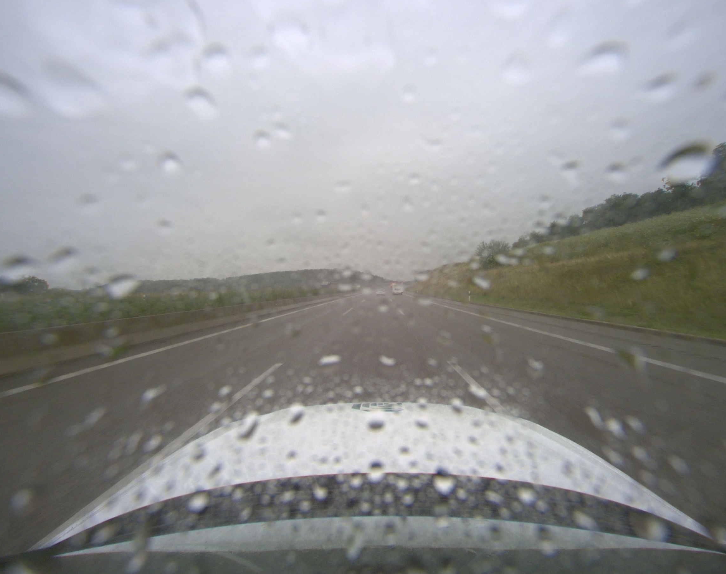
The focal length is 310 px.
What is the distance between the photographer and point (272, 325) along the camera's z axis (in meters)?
13.4

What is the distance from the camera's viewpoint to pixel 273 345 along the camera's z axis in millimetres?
8524

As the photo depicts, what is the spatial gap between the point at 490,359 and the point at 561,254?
127 feet

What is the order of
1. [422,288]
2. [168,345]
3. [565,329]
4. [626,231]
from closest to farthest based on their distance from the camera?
[168,345] → [565,329] → [626,231] → [422,288]

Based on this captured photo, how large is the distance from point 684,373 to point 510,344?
323 cm

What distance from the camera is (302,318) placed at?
53.5ft

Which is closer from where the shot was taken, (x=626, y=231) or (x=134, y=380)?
(x=134, y=380)

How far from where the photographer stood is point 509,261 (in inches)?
2040

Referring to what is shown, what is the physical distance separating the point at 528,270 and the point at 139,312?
3264 centimetres

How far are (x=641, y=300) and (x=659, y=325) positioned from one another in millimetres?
4375

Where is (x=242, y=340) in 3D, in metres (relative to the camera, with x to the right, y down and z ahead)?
(-3.63, 1.60, 9.41)

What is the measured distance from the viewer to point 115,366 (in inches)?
263

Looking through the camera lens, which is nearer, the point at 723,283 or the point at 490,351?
the point at 490,351

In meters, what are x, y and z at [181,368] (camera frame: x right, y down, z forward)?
(-3.59, 1.59, 6.21)

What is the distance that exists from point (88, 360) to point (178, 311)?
14.8 ft

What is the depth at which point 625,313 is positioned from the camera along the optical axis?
1369cm

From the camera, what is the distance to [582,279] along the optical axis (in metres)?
19.8

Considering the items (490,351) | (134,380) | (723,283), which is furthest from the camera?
(723,283)

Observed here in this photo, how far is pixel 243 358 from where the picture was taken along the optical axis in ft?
22.0

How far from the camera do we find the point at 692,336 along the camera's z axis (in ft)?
26.7

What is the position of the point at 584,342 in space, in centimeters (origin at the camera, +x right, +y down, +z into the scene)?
(578, 144, 780)

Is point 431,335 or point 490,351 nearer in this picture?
point 490,351

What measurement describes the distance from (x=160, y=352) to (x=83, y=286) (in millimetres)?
3137
